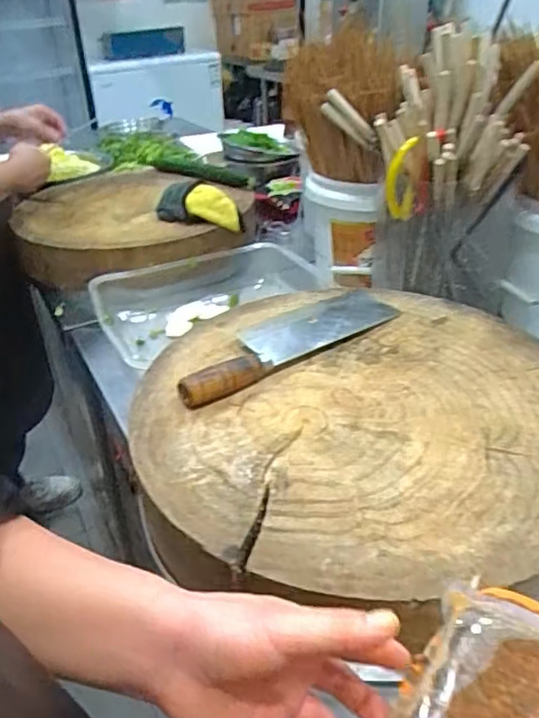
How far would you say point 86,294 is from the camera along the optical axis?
1.042 meters

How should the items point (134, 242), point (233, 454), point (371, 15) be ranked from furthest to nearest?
point (371, 15) > point (134, 242) > point (233, 454)

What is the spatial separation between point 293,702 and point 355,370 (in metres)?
0.369

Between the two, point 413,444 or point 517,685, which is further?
point 413,444

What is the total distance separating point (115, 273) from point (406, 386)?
548 millimetres

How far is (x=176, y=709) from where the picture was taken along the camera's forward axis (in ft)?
0.989

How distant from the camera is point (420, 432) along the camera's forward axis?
564 millimetres

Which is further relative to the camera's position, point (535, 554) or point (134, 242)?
point (134, 242)

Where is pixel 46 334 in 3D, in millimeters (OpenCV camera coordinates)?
(-423, -47, 1113)

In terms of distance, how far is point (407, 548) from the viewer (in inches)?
17.81

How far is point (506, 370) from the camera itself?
63.2 cm

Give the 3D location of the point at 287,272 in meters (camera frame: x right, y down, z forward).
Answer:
(0.032, -0.154, 1.044)

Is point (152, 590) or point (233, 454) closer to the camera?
point (152, 590)

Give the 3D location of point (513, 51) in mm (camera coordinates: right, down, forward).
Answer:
(294, -372, 705)

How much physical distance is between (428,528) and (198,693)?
0.232 metres

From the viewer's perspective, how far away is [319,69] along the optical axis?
801 millimetres

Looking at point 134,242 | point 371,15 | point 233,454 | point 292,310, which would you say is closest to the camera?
point 233,454

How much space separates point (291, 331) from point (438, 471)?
0.251 m

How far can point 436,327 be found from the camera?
2.343 ft

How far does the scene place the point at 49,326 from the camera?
1.106 m

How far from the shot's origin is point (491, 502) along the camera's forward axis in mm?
484

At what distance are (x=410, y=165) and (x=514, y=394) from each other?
11.79 inches

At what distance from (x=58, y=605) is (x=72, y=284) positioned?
80.0cm
